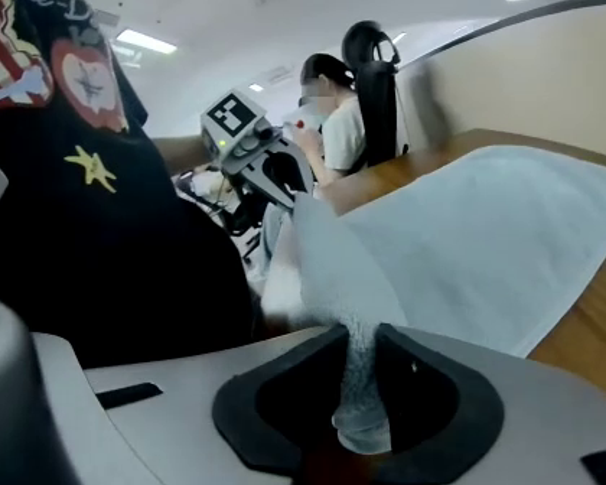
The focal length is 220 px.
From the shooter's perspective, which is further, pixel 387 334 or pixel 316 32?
pixel 316 32

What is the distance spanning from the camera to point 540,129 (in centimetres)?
24.1

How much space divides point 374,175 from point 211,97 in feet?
14.202

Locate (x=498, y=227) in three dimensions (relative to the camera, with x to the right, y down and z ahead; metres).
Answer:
(0.206, -0.012, 0.172)

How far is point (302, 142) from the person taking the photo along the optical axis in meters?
0.844

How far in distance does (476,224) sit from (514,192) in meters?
0.088

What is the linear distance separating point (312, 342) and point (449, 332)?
4.44 inches

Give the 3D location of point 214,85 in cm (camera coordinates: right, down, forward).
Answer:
(-173.0, -269.2, 335.7)

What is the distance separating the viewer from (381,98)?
22.13 inches

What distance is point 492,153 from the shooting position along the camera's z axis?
282 millimetres

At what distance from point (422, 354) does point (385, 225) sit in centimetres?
22.7

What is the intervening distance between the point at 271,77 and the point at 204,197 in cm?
296.1

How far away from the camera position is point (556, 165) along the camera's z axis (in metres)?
0.174

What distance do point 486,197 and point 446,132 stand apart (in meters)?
0.602

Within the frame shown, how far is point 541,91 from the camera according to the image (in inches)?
7.65

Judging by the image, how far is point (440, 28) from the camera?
2.247m

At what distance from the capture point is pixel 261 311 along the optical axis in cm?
27.3

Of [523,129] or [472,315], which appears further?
[523,129]

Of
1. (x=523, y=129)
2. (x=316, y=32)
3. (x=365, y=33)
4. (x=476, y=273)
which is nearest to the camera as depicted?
(x=476, y=273)

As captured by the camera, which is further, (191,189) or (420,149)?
(191,189)

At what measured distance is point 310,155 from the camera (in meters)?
0.833

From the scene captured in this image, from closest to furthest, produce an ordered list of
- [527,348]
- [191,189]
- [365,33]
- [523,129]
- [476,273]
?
[527,348] < [476,273] < [523,129] < [365,33] < [191,189]

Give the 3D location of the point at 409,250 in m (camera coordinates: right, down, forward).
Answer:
(0.116, 0.011, 0.221)
